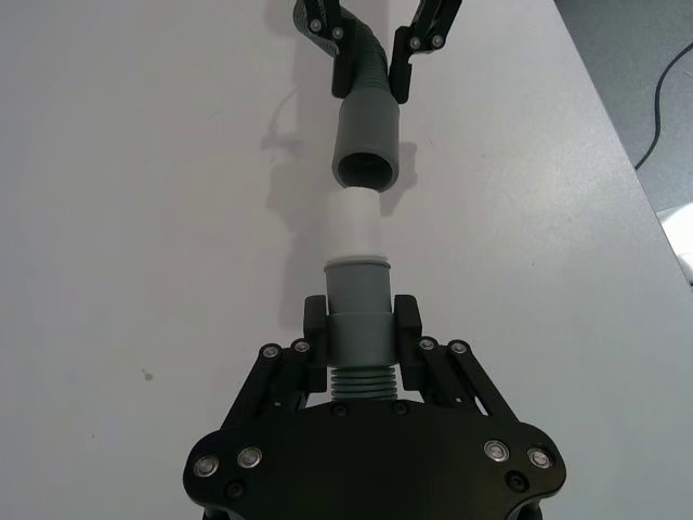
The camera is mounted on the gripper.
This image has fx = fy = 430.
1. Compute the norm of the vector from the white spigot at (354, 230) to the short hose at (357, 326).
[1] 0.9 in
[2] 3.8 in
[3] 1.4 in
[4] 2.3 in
3
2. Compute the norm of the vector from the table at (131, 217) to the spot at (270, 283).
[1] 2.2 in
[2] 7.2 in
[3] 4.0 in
3
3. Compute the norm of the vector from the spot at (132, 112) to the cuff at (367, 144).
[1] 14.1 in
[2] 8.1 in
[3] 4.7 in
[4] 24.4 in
2
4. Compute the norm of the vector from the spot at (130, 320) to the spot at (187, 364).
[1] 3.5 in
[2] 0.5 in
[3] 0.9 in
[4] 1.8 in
4
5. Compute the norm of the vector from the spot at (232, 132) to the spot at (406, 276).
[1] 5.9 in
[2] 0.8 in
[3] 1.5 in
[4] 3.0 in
1
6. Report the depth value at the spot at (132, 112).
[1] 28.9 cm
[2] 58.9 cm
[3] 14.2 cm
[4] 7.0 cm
1
